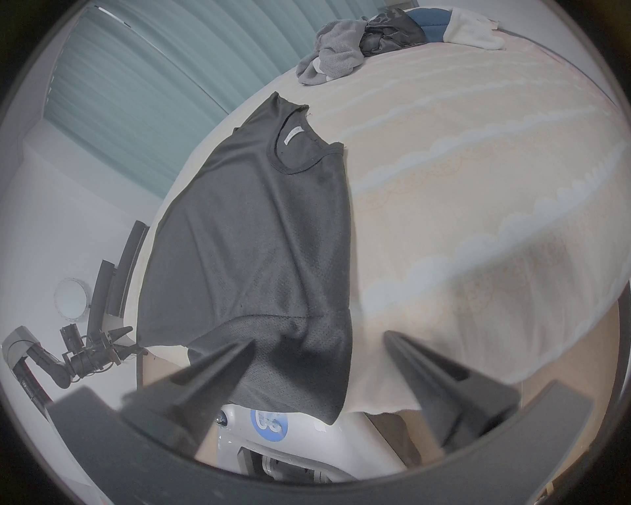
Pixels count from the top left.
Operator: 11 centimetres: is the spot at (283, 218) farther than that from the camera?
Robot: yes
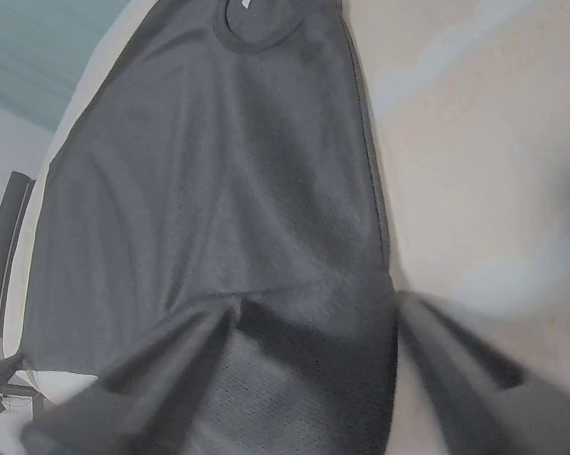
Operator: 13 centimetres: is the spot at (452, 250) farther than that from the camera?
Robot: no
